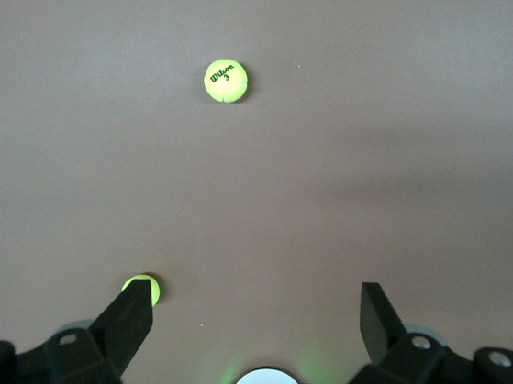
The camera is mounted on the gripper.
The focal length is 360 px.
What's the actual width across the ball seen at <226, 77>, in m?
0.067 m.

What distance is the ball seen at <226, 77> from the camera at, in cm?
54.7 cm.

